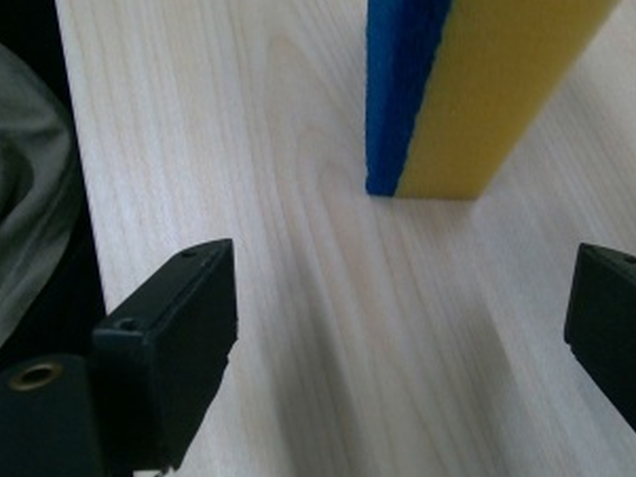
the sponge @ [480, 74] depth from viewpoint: 3 inches.
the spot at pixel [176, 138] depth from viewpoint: 6 inches.
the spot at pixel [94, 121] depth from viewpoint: 6 inches.
